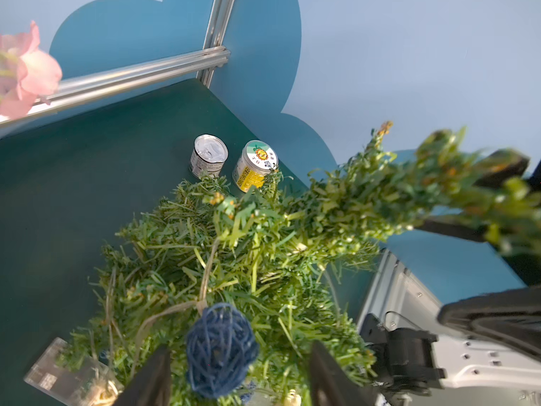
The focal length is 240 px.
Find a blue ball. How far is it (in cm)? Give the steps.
Location: (220, 349)
Edge pixels: (187, 334), (248, 369)
Apparent span = √((248 - 187)² + (369 - 334)²) = 70 px
Actual span ≈ 2.6 cm
Distance from the camera = focal length × actual span / apparent span = 240 × 2.6 / 70 = 8.9 cm
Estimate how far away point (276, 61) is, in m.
0.580
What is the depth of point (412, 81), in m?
0.456
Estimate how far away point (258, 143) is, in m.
0.545
